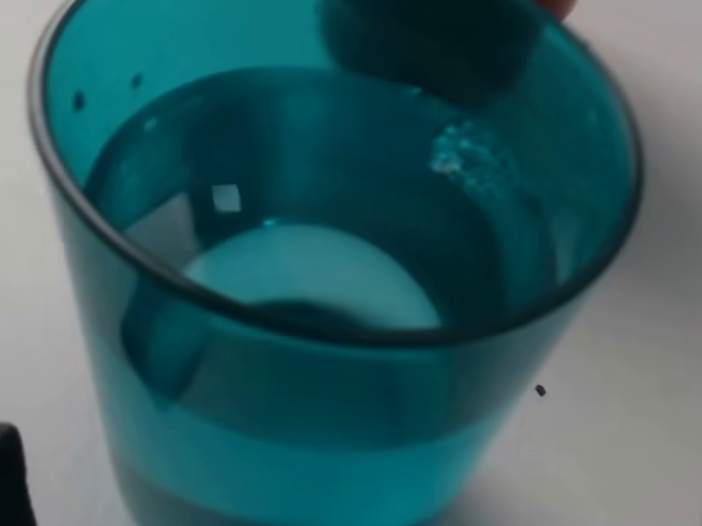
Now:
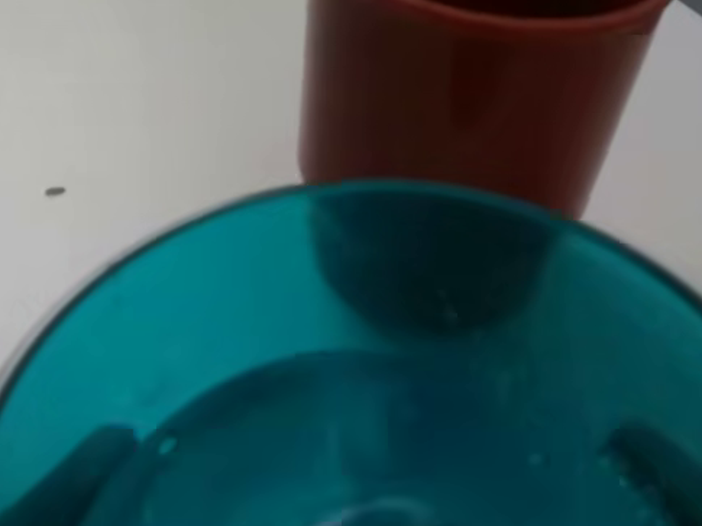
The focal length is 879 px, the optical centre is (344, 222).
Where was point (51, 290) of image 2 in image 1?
hidden
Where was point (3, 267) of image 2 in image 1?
[36, 31]
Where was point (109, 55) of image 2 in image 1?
out of view
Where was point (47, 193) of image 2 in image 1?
out of view
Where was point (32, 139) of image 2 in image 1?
out of view
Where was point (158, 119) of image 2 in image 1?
out of view
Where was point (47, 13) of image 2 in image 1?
out of view
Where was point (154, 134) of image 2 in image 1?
out of view
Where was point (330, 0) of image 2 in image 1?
out of view
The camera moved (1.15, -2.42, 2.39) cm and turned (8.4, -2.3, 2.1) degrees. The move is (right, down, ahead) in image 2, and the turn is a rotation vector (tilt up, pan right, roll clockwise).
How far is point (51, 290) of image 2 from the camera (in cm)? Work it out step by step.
In image 1: hidden, so can't triangulate
Depth by eye ≈ 22.3 cm
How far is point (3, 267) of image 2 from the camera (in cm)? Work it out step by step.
In image 1: (36, 31)
Lens distortion: small
With the camera's turn undone = (36, 31) rotated by (-8.4, 2.3, -2.1) degrees = (76, 175)
Parallax in y = 175 - 267 = -92 px
Pixels from centre = 175 - 222 = -47 px
Depth = (focal length × move down - pixels from centre × move ahead) / parallax = (879 × (-2.42) - (-47) × 2.39) / (-92) = (-2127.18 - (-112.33)) / (-92) = -2014.85 / (-92) = 21.9 cm
